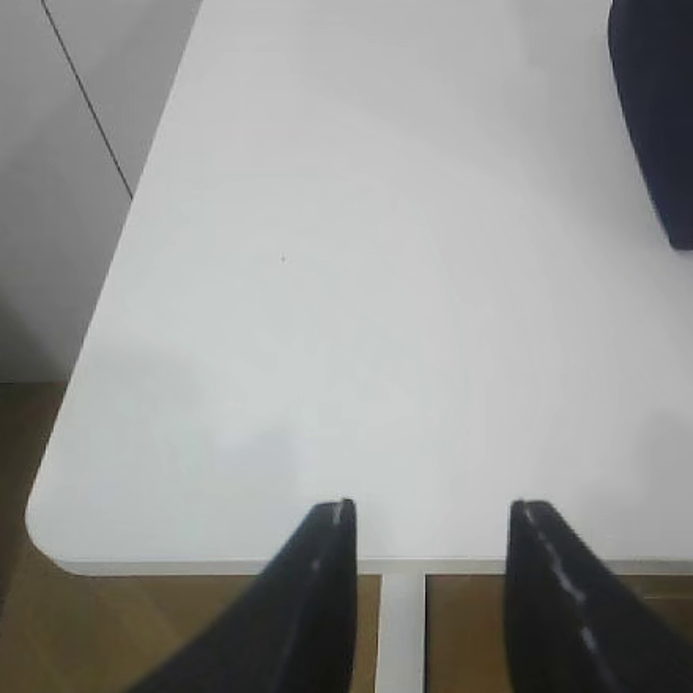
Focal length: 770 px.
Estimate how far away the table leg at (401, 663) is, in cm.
97.1
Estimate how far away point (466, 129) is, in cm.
48.6
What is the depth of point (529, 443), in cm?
35.0
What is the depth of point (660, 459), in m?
0.34
